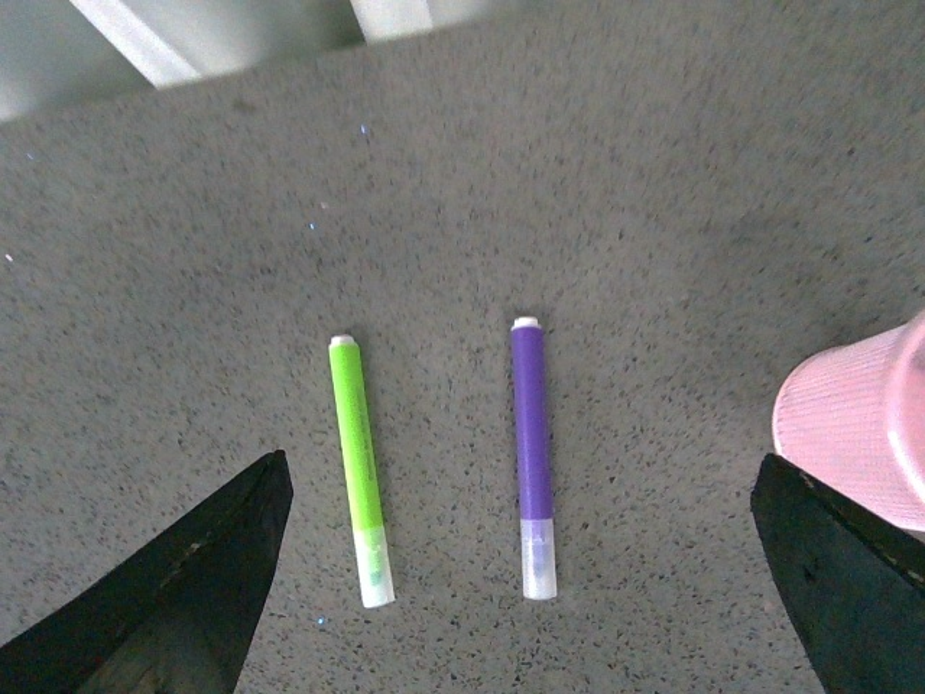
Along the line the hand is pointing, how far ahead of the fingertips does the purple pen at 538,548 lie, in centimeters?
It's 10.9 centimeters.
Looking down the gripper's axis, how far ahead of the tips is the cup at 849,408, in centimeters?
That'd be 9.3 centimeters.
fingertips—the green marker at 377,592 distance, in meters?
I'd put it at 0.196 meters.
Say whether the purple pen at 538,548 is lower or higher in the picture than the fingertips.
The purple pen at 538,548 is lower in the picture.
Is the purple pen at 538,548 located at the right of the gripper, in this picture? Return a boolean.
True
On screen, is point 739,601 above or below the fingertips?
In the image, point 739,601 is below the fingertips.
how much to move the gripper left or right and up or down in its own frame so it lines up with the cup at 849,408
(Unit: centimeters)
The in-plane displacement from the gripper axis to the cup at 849,408 amounts to 13.2 centimeters right and 5.1 centimeters down.
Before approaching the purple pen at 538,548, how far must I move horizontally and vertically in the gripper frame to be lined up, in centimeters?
Move the gripper 2.7 centimeters right and 14.2 centimeters down.
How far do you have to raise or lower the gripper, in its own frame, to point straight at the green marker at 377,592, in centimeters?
Shift 16.1 centimeters down.
